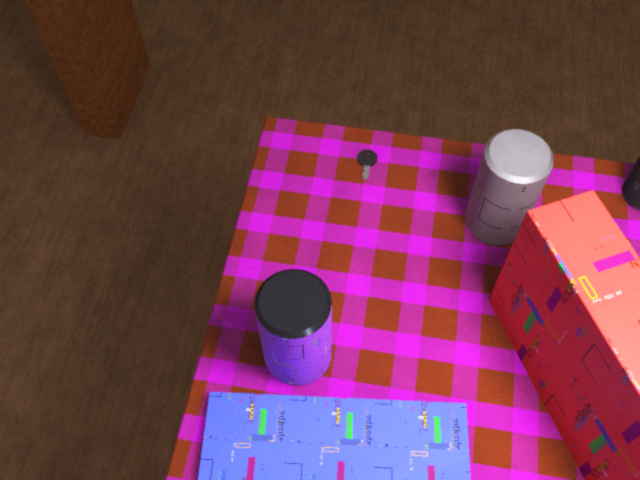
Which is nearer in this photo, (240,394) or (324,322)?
(324,322)

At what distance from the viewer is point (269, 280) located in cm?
61.4

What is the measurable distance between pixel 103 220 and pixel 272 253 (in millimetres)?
1234

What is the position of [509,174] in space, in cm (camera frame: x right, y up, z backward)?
(17.8, 6.2, -67.0)

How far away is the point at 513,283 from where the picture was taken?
0.66 metres

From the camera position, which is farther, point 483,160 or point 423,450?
point 483,160

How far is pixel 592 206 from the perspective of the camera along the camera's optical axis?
0.59 meters

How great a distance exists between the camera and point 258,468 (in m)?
0.64

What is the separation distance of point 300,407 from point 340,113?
149.8 cm

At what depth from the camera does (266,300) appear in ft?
1.98

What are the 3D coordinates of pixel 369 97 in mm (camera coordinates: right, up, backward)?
(146, 420, -2102)

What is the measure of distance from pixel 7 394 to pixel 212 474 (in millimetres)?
1189

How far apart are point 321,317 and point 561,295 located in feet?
0.65

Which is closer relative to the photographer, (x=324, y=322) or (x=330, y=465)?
(x=324, y=322)

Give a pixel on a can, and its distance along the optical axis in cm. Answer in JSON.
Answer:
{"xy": [295, 325], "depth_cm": 59.2}

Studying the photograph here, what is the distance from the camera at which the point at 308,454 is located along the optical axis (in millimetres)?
647

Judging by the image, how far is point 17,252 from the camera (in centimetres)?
183.8

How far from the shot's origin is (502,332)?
2.359 ft
